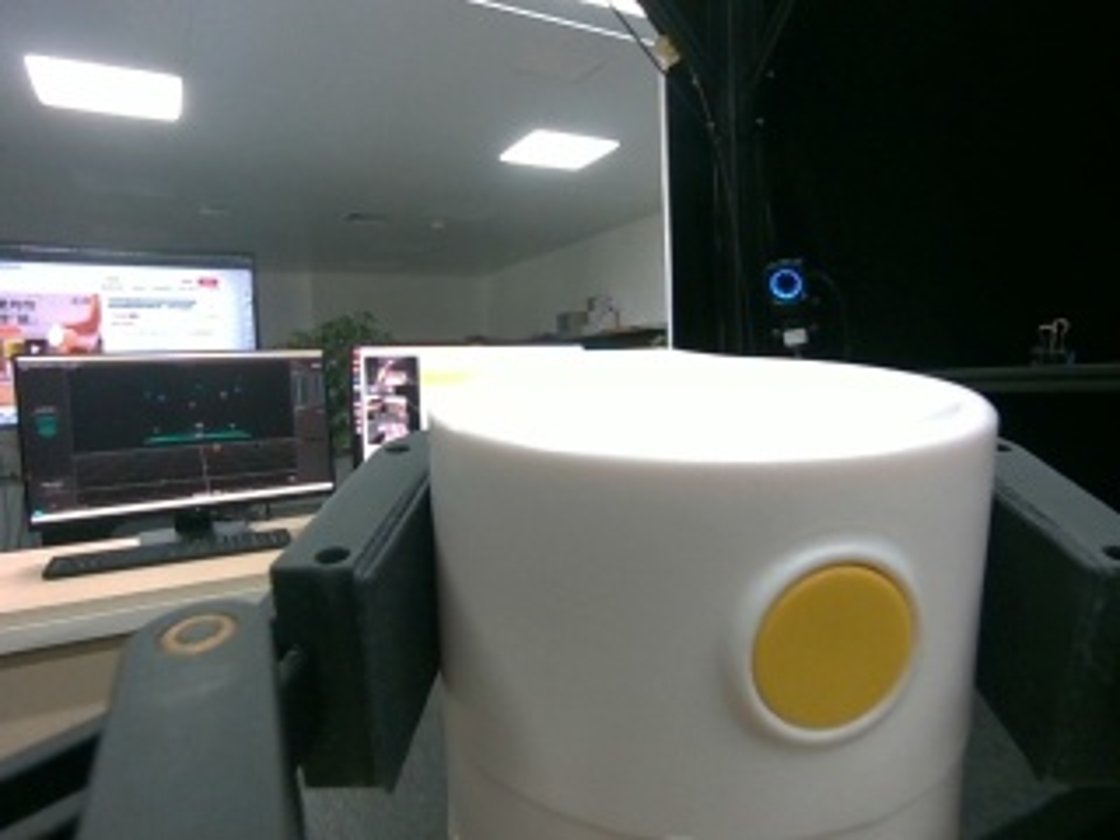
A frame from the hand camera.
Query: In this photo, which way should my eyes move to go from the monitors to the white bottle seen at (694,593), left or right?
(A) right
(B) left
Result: A
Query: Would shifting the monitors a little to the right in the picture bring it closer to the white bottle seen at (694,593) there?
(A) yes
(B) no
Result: A
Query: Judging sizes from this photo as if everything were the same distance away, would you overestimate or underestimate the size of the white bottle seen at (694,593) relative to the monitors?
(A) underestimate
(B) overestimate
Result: B
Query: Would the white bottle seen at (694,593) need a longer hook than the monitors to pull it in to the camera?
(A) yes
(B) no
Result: B
